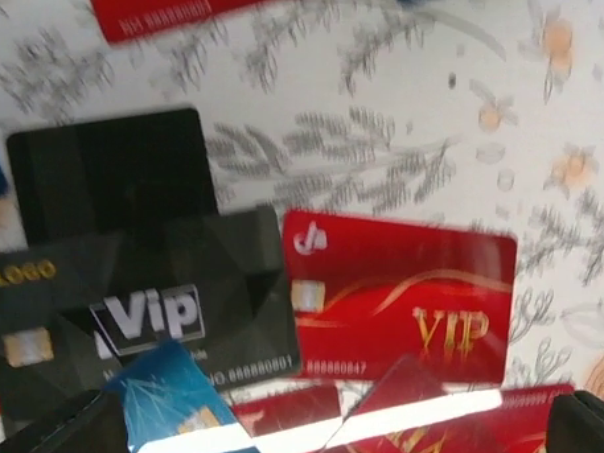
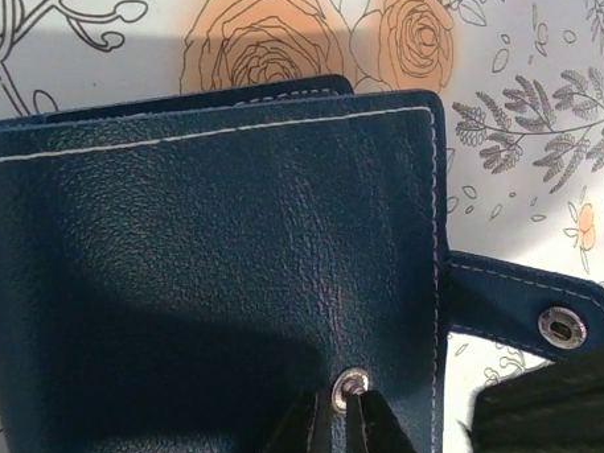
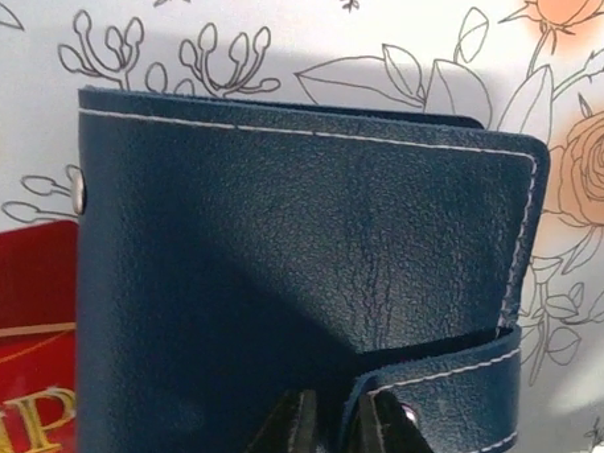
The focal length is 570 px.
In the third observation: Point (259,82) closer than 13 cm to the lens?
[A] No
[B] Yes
[B] Yes
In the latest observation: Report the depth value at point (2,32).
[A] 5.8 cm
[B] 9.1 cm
[B] 9.1 cm
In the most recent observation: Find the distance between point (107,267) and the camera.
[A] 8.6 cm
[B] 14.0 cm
[A] 8.6 cm
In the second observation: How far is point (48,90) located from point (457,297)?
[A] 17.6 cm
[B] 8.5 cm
[B] 8.5 cm
